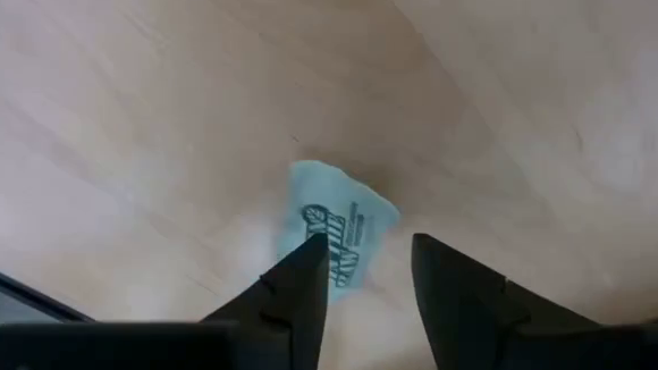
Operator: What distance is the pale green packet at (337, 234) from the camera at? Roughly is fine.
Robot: 131 millimeters
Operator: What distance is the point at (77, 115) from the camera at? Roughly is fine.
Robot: 107 millimeters
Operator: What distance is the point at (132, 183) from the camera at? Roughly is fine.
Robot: 124 millimeters
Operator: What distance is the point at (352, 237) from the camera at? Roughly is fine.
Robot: 132 millimeters
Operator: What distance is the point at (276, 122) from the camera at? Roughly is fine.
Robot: 103 millimeters
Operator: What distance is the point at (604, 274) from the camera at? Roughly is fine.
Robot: 131 millimeters
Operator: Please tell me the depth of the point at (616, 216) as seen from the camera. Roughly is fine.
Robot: 113 millimeters
